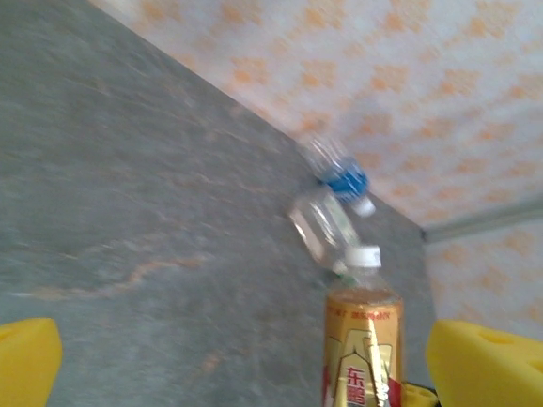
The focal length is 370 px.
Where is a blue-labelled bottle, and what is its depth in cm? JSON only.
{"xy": [331, 161], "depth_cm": 56.3}
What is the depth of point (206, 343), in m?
0.361
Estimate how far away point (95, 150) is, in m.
0.347
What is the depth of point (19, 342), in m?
0.078
